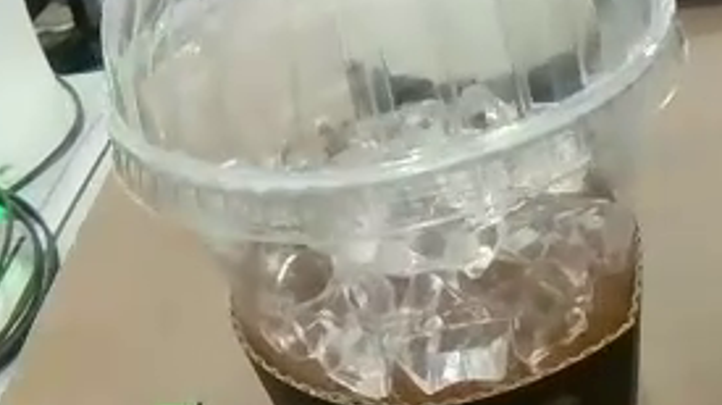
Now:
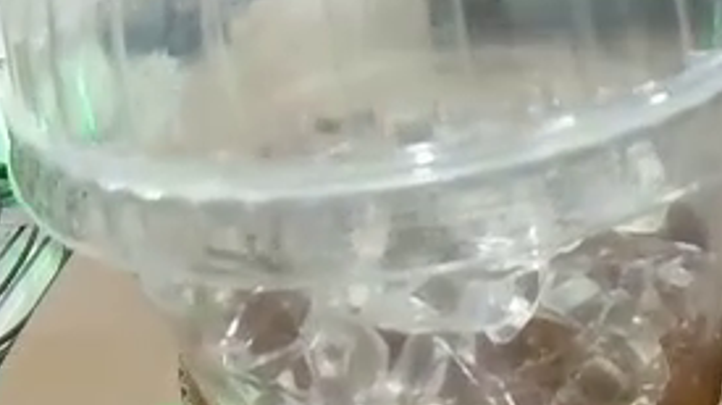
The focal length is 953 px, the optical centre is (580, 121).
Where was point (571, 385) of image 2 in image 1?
[525, 302]
